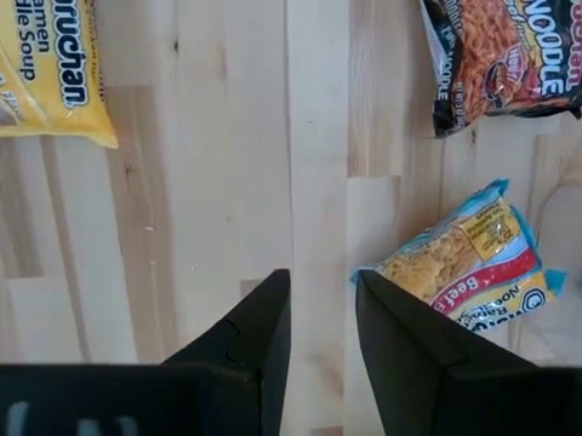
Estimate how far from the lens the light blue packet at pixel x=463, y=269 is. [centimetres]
28.2
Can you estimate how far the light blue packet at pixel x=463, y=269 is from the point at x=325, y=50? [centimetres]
18.7
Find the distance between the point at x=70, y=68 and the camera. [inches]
9.4
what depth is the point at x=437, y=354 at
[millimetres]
62
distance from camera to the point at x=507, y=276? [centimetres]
28.2
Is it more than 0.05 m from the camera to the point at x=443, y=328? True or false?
true
